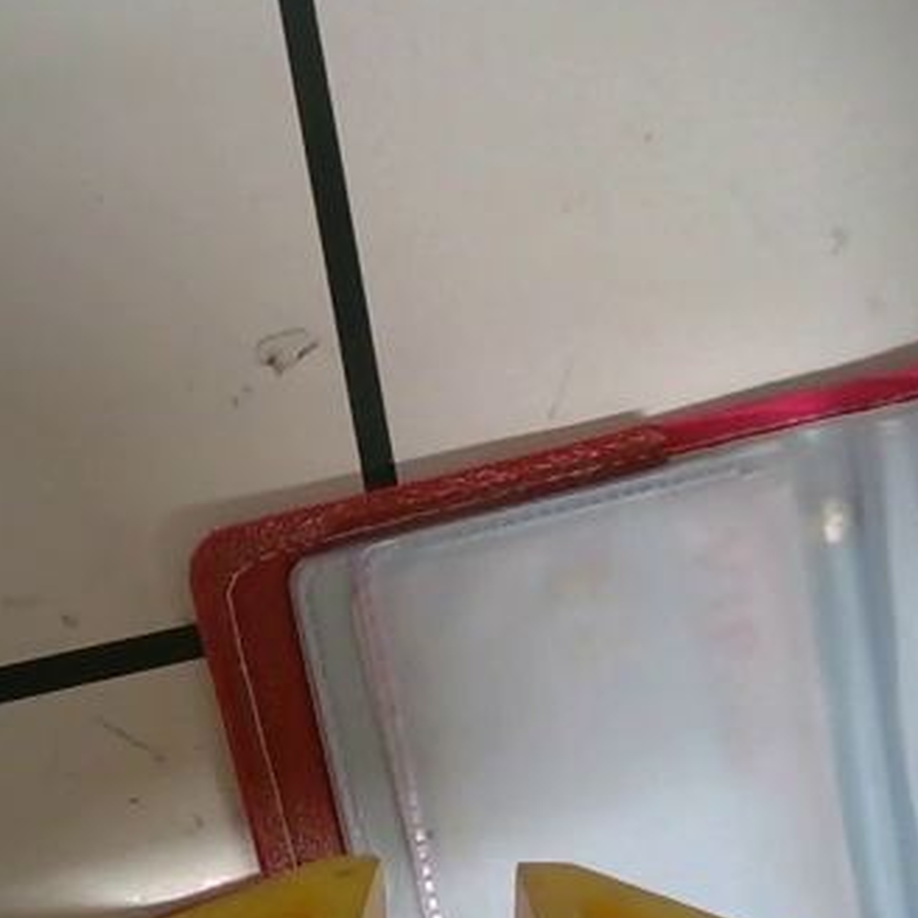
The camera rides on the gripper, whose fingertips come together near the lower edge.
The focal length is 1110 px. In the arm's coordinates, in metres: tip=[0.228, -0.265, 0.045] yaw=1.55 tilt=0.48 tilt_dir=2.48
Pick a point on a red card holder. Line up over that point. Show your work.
Red card holder: pixel (244, 566)
Where the gripper would land: (363, 795)
Offset right in the image ≈ -0.013 m
Offset up in the image ≈ 0.026 m
Image right, in the arm's axes = (cos(yaw), sin(yaw)) = (cos(1.55), sin(1.55)) = (0.021, 1.000)
Image up, in the arm's axes = (-sin(yaw), cos(yaw)) = (-1.000, 0.021)
Move = offset right * image right + offset up * image up = -0.013 * (0.021, 1.000) + 0.026 * (-1.000, 0.021) = (-0.026, -0.012) m
Target = tip + move = (0.228, -0.265) + (-0.026, -0.012) = (0.202, -0.277) m
Distance to move = sqrt((-0.026)^2 + (-0.012)^2) = 0.029 m
Lined up before moving (within 0.02 m)? 0.029 >= 0.02, so no
